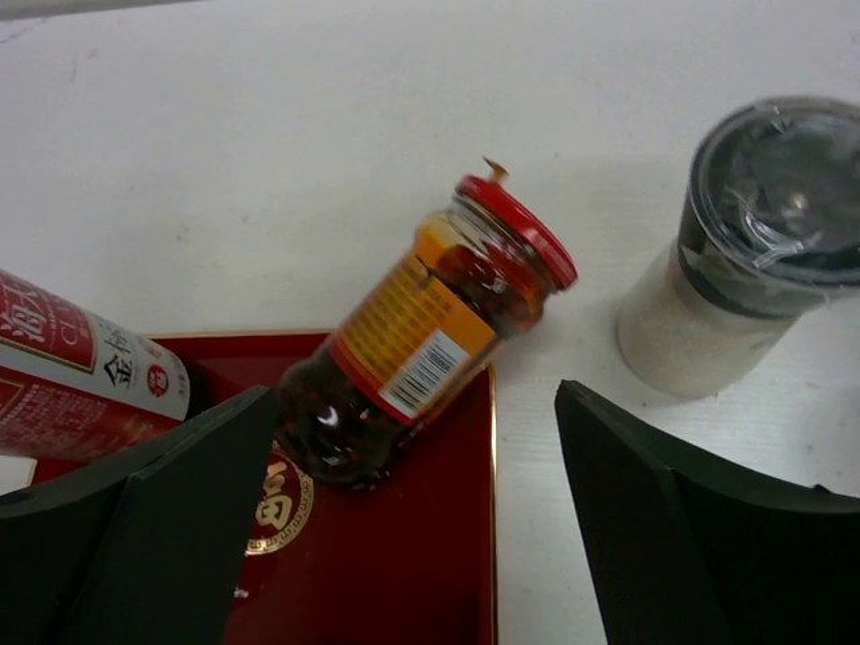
how far r the fingers from the red tray located at column 390, row 565
I need it in inches. Number only. -> 5.3
Moving forward 5.8 in along where it's aimed, does the hand stay short of the red-capped jar located at column 479, row 272? -> no
The red-capped jar located at column 479, row 272 right of the gripper? -> yes
Sideways, where's the tall bottle located at column 90, row 389 compared to the fingertips? I need it in inches. Number only. Use signs: + is right. -> -4.9
Forward distance along the tool axis, fingertips to the tall bottle located at column 90, row 389? I need it in inches. Number only. -> 1.1
